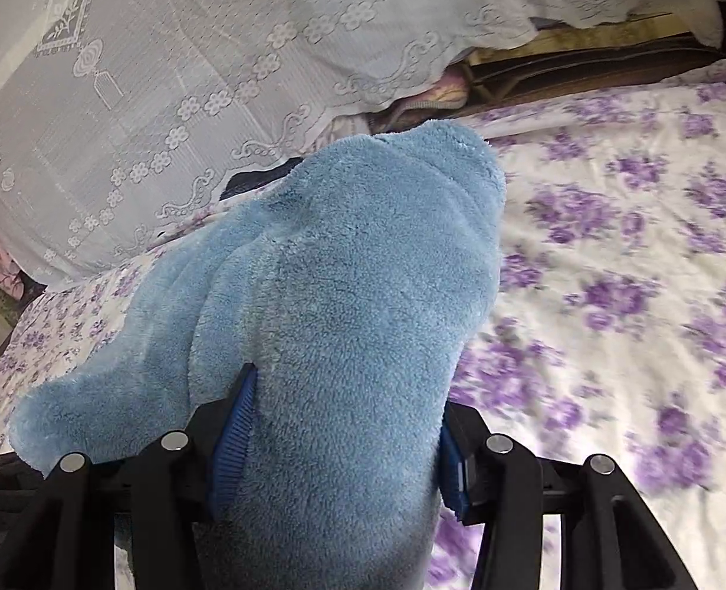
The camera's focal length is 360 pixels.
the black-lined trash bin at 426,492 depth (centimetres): can't see any black-lined trash bin
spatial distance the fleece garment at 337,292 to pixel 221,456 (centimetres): 6.0
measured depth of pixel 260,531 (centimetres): 8.2
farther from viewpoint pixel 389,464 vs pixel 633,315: pixel 633,315
